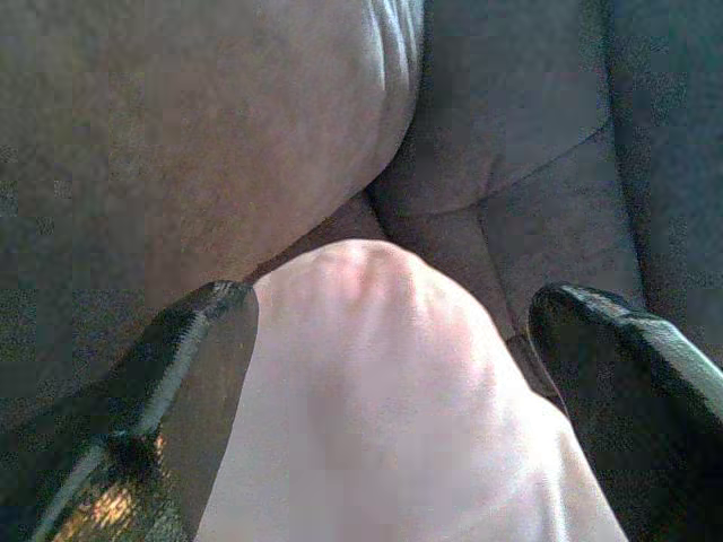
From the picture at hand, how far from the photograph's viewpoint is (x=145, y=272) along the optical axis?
18.7cm

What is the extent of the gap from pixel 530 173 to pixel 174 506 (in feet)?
1.76

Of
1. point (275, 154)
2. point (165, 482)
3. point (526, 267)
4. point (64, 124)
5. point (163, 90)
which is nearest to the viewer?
point (165, 482)

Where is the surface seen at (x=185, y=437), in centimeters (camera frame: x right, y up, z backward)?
(-2.6, -2.4, -6.5)

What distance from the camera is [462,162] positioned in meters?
0.53

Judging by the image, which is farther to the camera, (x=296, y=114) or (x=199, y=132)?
(x=296, y=114)

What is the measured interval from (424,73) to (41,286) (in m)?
0.44

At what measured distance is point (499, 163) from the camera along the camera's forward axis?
527 millimetres

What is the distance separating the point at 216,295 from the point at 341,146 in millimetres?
263

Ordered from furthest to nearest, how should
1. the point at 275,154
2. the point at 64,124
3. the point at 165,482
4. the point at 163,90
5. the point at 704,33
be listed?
1. the point at 704,33
2. the point at 275,154
3. the point at 163,90
4. the point at 64,124
5. the point at 165,482

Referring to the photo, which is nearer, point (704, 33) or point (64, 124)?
point (64, 124)

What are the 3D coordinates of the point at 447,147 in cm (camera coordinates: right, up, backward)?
(9.3, 13.9, -52.1)

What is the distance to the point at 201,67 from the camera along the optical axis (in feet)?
0.64

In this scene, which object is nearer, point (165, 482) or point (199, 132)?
point (165, 482)

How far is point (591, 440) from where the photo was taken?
79 mm

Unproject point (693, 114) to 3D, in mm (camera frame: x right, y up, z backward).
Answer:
(358, 169, -495)

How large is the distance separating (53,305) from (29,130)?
0.191 ft

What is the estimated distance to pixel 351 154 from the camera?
35.5 cm

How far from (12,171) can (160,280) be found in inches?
2.74

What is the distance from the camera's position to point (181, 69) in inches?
7.31

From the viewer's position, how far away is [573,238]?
0.57m

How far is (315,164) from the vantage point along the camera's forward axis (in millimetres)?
298

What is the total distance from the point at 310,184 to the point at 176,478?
25.2cm
